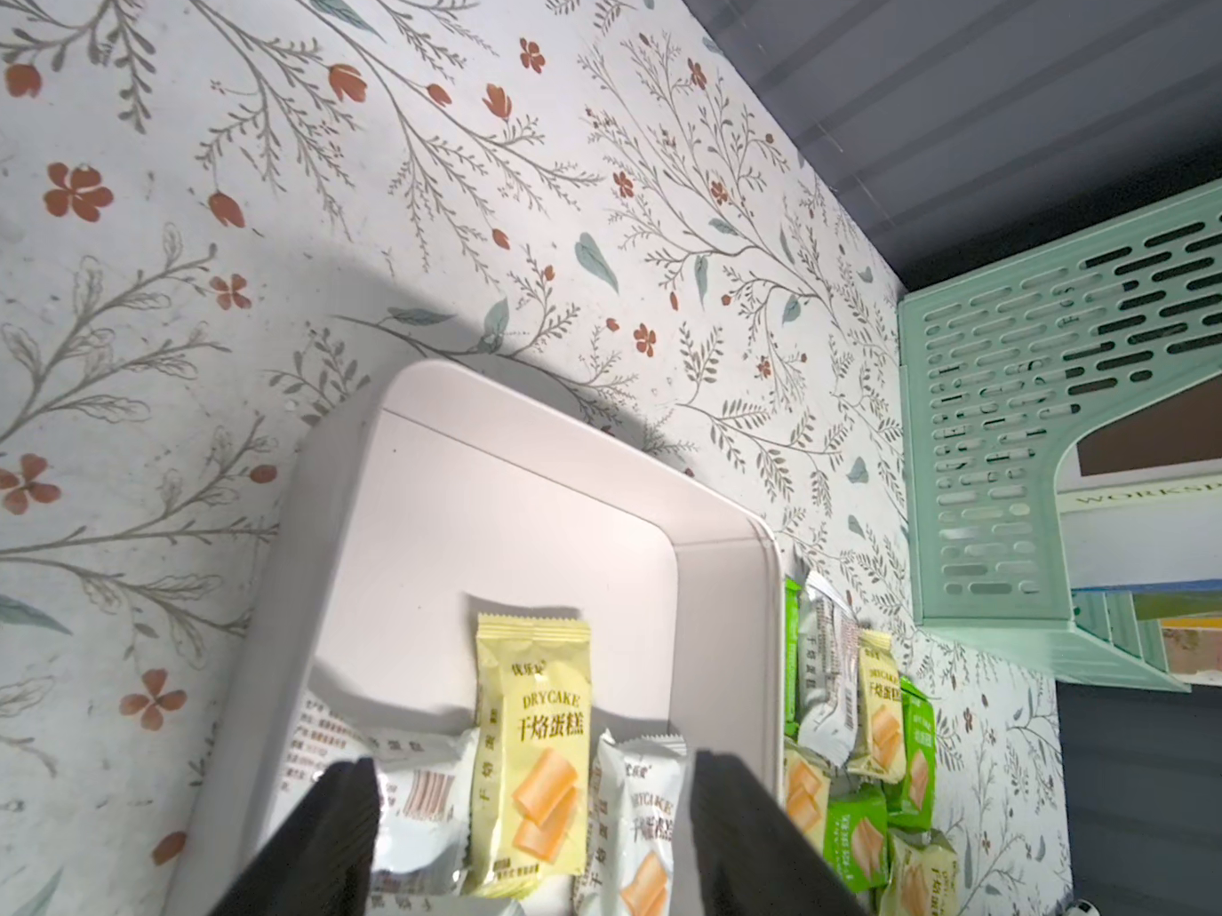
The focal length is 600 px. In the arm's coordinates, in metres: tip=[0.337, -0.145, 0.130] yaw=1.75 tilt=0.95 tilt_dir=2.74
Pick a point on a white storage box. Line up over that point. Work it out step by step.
White storage box: pixel (507, 525)
Spot straight below the gripper: (324, 720)
Offset right in the image ≈ 0.072 m
Offset up in the image ≈ 0.060 m
Image right, in the arm's axes = (cos(yaw), sin(yaw)) = (cos(1.75), sin(1.75)) = (-0.178, 0.984)
Image up, in the arm's axes = (-sin(yaw), cos(yaw)) = (-0.984, -0.178)
Move = offset right · image right + offset up · image up = 0.072 · (-0.178, 0.984) + 0.060 · (-0.984, -0.178) = (-0.072, 0.060) m
Target = tip + move = (0.337, -0.145) + (-0.072, 0.060) = (0.265, -0.085) m
Distance to move = √((-0.072)² + 0.060²) = 0.094 m
Lined up before the move (within 0.02 m)? 0.094 ≥ 0.02, so no
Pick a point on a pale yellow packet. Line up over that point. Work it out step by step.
Pale yellow packet: pixel (533, 747)
Spot straight below the gripper: (324, 720)
Offset right in the image ≈ 0.076 m
Offset up in the image ≈ -0.014 m
Image right, in the arm's axes = (cos(yaw), sin(yaw)) = (cos(1.75), sin(1.75)) = (-0.178, 0.984)
Image up, in the arm's axes = (-sin(yaw), cos(yaw)) = (-0.984, -0.178)
Move = offset right · image right + offset up · image up = 0.076 · (-0.178, 0.984) + (-0.014) · (-0.984, -0.178) = (0.000, 0.077) m
Target = tip + move = (0.337, -0.145) + (0.000, 0.077) = (0.337, -0.068) m
Distance to move = √(0.000² + 0.077²) = 0.077 m
Lined up before the move (within 0.02 m)? 0.077 ≥ 0.02, so no
